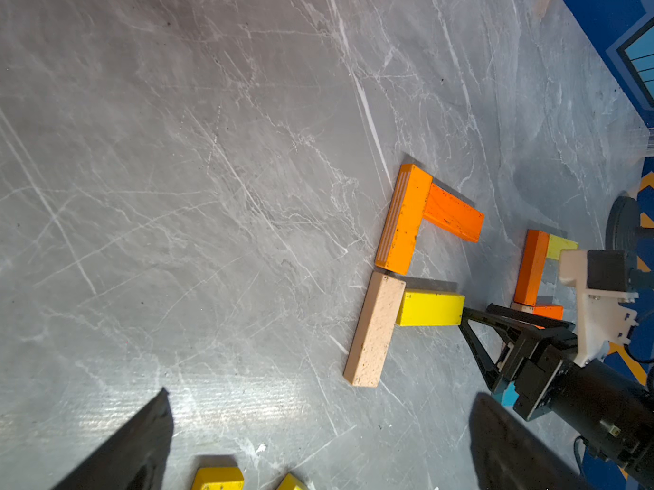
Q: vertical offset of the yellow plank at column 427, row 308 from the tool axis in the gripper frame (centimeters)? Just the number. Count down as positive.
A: 10.7
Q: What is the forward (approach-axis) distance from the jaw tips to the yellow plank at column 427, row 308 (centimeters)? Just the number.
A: 17.4
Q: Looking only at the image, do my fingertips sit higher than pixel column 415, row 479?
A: yes
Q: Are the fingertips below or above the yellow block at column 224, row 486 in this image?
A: above
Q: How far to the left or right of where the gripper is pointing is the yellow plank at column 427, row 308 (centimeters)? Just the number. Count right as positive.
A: 9.7
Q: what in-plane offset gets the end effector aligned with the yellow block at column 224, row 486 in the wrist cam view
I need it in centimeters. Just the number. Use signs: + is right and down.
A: (-6.5, 14.6)
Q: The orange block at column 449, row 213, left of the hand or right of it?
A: right
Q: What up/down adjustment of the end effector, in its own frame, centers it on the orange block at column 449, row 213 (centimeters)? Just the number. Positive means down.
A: 3.4
